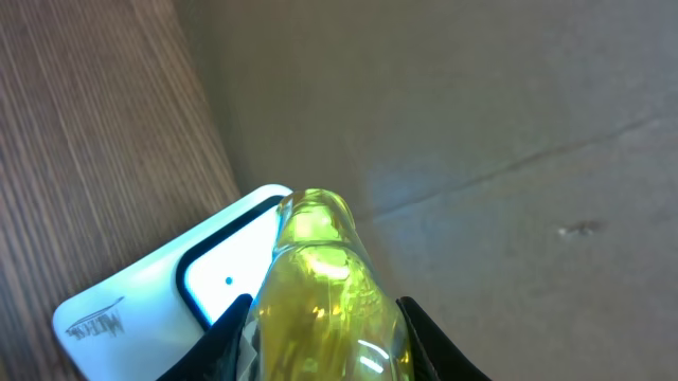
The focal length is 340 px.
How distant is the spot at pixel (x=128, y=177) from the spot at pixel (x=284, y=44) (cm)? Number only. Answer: 16
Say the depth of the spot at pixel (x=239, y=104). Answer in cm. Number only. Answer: 31
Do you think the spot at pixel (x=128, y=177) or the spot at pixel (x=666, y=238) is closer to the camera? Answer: spot at pixel (x=666, y=238)
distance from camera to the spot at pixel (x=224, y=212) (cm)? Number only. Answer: 18
